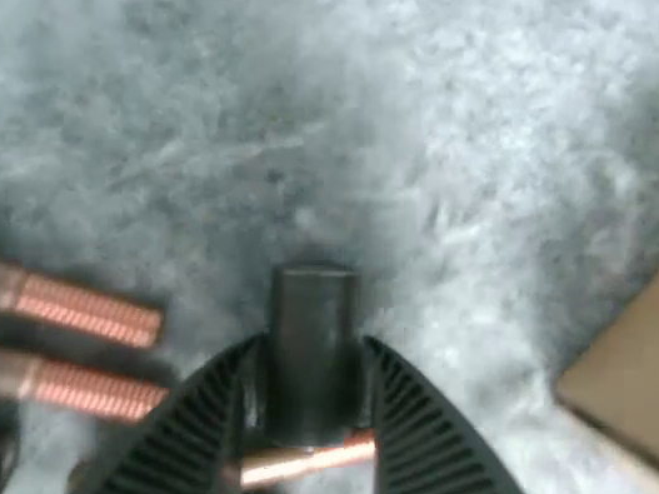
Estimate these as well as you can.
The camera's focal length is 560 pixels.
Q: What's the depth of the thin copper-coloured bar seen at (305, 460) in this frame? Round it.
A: About 0.13 m
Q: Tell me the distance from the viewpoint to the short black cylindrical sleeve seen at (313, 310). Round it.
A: About 0.11 m
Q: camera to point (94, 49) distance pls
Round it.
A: About 0.13 m
